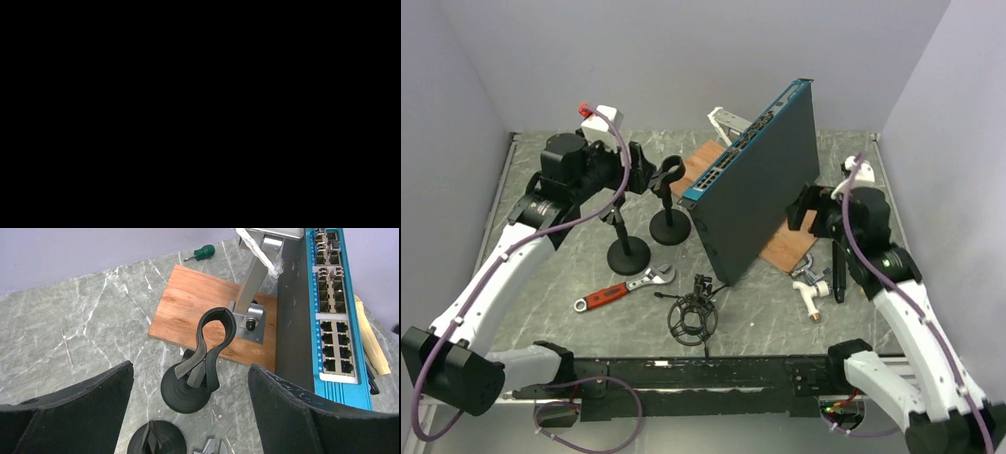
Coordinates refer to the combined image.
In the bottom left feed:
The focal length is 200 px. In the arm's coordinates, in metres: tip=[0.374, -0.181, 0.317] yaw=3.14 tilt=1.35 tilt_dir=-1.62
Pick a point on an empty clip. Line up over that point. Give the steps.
Empty clip: at (216, 328)
Where the gripper would land: (169, 414)
Error right in the picture ≈ 0.097 m
Error up in the picture ≈ 0.199 m
Picture right, in the arm's axes = (cos(yaw), sin(yaw)) = (cos(3.14), sin(3.14)) = (-1.000, 0.002)
Picture up, in the arm's axes = (-sin(yaw), cos(yaw)) = (-0.002, -1.000)
Move = error right × picture right + error up × picture up = 0.097 × (-1.000, 0.002) + 0.199 × (-0.002, -1.000) = (-0.097, -0.199) m
Target = tip + move = (0.374, -0.181) + (-0.097, -0.199) = (0.277, -0.380) m
Distance to move = √((-0.097)² + (-0.199)²) = 0.221 m
Lined up before moving (within 0.02 m)? 0.221 ≥ 0.02, so no
